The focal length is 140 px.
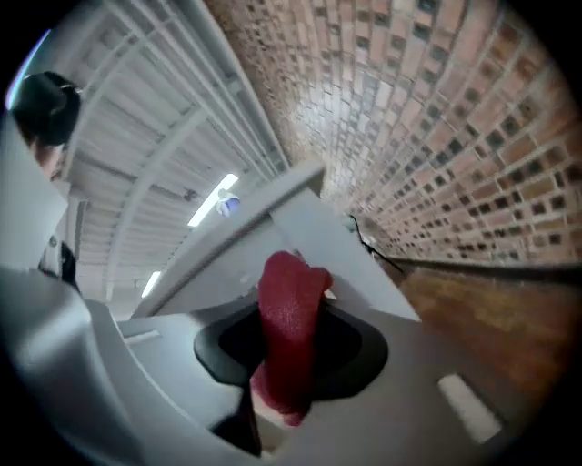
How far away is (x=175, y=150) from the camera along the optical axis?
5.057ft

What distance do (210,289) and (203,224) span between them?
3693 mm

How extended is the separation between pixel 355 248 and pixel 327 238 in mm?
27

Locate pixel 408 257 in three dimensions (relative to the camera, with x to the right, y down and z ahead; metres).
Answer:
(1.027, 0.254, 1.007)

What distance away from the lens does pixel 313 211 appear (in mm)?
133

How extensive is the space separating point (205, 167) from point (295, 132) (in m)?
1.858

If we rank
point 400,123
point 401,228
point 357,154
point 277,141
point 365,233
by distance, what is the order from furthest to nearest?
point 277,141, point 365,233, point 401,228, point 357,154, point 400,123

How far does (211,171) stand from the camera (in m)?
2.306

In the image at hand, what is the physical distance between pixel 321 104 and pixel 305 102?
0.176 metres

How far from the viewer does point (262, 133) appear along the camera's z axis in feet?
7.079

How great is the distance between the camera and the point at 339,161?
3.296 feet

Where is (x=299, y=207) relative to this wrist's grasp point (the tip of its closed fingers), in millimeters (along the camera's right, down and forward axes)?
(13, -74, 29)

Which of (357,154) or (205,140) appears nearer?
(357,154)

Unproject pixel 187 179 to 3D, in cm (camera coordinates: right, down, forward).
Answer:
(-192.8, -89.1, 206.8)

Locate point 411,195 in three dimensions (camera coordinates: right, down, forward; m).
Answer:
(0.619, -0.176, 0.584)

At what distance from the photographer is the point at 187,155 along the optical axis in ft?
5.699

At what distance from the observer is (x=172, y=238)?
9.143 ft

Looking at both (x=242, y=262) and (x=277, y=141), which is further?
(x=277, y=141)

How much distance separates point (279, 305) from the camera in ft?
0.251

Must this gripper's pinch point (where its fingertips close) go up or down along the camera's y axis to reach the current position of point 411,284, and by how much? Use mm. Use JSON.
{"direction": "down", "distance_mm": 382}

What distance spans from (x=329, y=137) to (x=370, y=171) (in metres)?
0.382

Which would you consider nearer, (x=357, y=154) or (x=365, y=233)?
(x=357, y=154)

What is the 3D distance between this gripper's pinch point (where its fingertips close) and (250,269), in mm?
45

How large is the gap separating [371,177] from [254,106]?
1.941 m

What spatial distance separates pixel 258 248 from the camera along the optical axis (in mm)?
134

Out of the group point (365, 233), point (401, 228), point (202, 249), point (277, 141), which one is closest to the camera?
point (202, 249)

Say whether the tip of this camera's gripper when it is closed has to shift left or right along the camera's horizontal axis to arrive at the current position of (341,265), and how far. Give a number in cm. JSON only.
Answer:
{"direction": "right", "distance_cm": 5.0}
